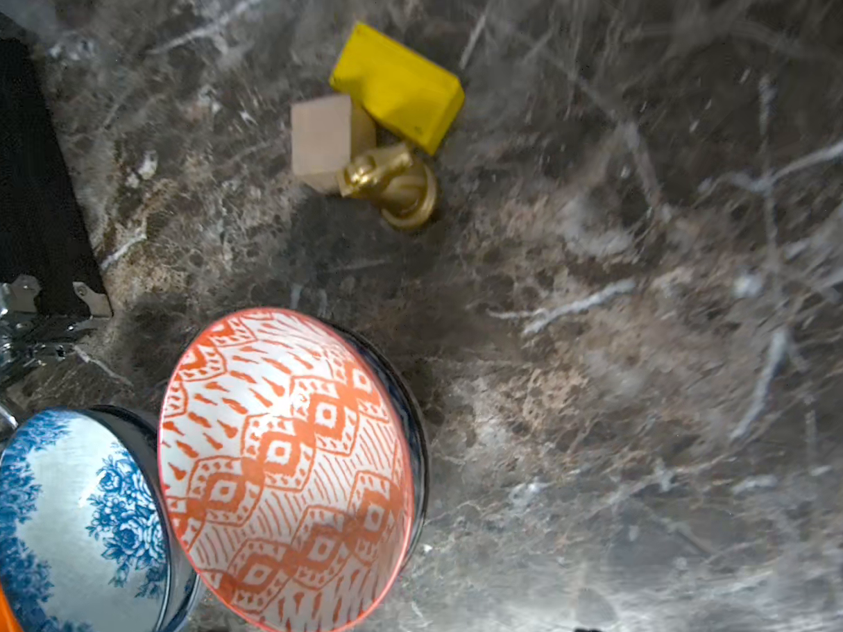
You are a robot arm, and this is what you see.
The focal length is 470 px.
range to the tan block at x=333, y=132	20.8 cm
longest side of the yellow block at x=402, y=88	6.2 cm
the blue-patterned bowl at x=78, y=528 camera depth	25.7 cm
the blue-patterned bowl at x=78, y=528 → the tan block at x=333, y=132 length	23.6 cm
